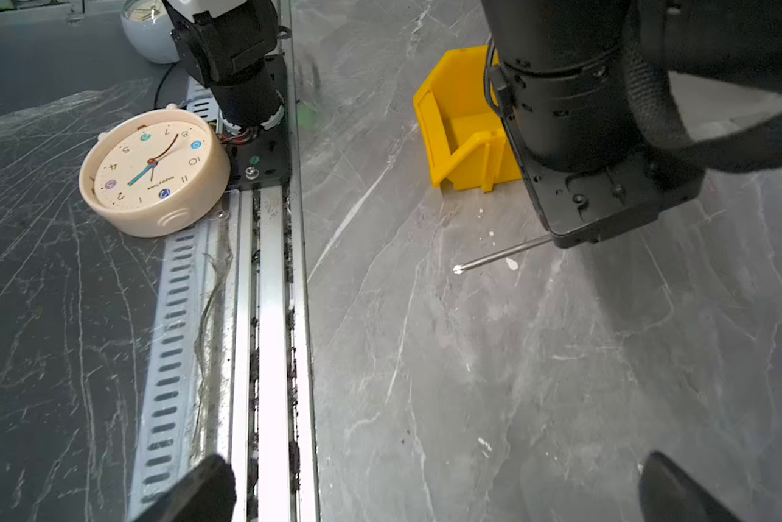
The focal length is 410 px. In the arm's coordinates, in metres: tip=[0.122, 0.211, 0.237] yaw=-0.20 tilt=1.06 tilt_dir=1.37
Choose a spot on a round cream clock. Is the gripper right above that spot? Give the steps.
Round cream clock: pixel (156, 172)
Spot straight below the gripper: (423, 514)
Error right in the image: about -0.262 m
Error up in the image: about 0.267 m
Image right, in the arm's axes = (cos(yaw), sin(yaw)) = (cos(-0.20), sin(-0.20)) = (0.980, -0.199)
Image up, in the arm's axes = (-sin(yaw), cos(yaw)) = (0.199, 0.980)
Move = error right * image right + error up * image up = -0.262 * (0.980, -0.199) + 0.267 * (0.199, 0.980) = (-0.204, 0.314) m
New position = tip + move = (0.122, 0.211) + (-0.204, 0.314) = (-0.082, 0.525) m
Length of the move = sqrt((-0.204)^2 + 0.314^2) = 0.374 m
Lined up (within 0.02 m)? 0.374 >= 0.02, so no
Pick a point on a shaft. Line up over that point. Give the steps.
Shaft: pixel (499, 254)
Spot straight below the gripper: (423, 514)
Error right in the image: about 0.073 m
Error up in the image: about 0.197 m
Image right, in the arm's axes = (cos(yaw), sin(yaw)) = (cos(-0.20), sin(-0.20)) = (0.980, -0.199)
Image up, in the arm's axes = (-sin(yaw), cos(yaw)) = (0.199, 0.980)
Move = error right * image right + error up * image up = 0.073 * (0.980, -0.199) + 0.197 * (0.199, 0.980) = (0.111, 0.179) m
New position = tip + move = (0.122, 0.211) + (0.111, 0.179) = (0.233, 0.390) m
Length of the move = sqrt(0.111^2 + 0.179^2) = 0.211 m
Lined up before moving (within 0.02 m)? 0.211 >= 0.02, so no
